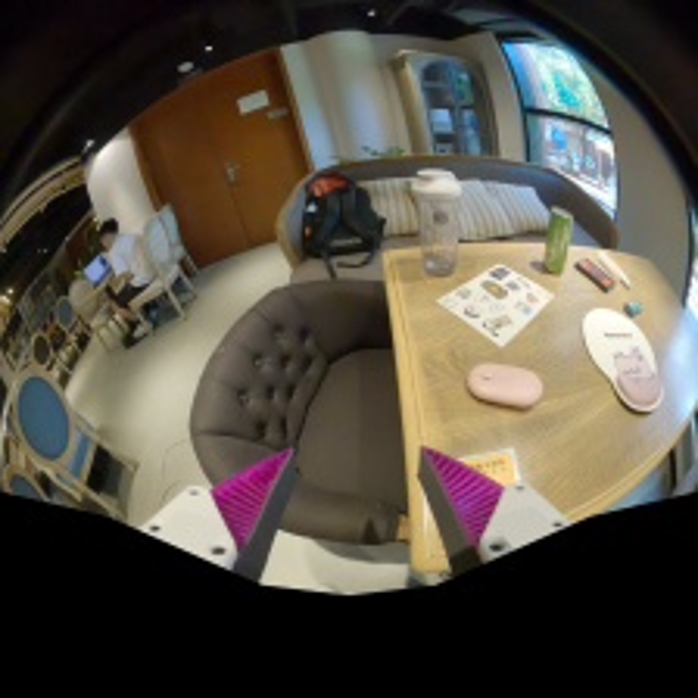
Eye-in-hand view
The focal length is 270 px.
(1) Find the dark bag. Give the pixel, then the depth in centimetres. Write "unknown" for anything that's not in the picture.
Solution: (338,219), 116.4 cm
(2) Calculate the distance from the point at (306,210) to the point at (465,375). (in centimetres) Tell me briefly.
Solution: Estimated: 120.4 cm.
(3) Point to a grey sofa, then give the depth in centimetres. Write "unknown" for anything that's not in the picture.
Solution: (381,169), 128.5 cm
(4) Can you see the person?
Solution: yep
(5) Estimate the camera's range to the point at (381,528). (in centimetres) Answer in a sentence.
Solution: The point at (381,528) sits about 31.8 cm away.
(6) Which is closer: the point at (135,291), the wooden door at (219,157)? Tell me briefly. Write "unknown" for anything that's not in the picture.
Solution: The point at (135,291), by the look of it.
